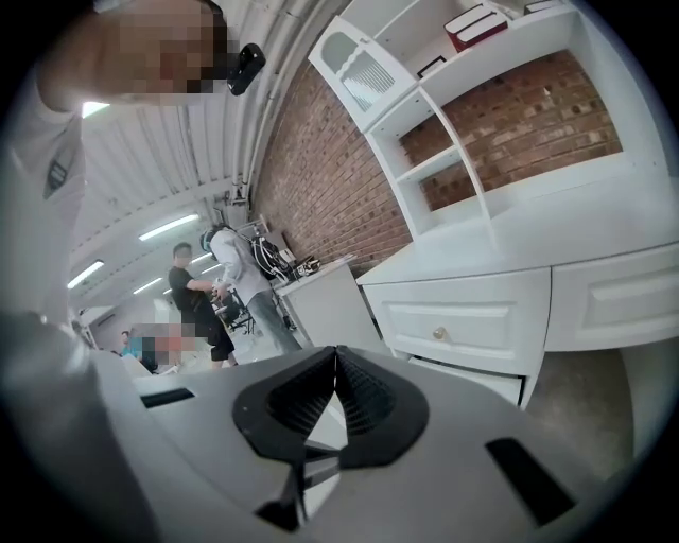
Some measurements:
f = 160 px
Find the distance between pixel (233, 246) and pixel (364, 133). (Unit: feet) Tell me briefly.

About 3.5 feet apart.

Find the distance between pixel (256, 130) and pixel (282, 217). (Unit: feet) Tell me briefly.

About 3.9 feet apart.

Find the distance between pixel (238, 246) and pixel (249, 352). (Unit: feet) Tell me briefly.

About 5.7 feet apart.

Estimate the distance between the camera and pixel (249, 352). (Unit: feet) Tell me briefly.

6.5 feet from the camera.

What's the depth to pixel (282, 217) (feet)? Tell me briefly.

Looks like 7.3 feet.

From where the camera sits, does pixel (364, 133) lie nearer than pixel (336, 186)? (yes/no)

yes

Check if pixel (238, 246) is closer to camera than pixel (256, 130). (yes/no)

yes

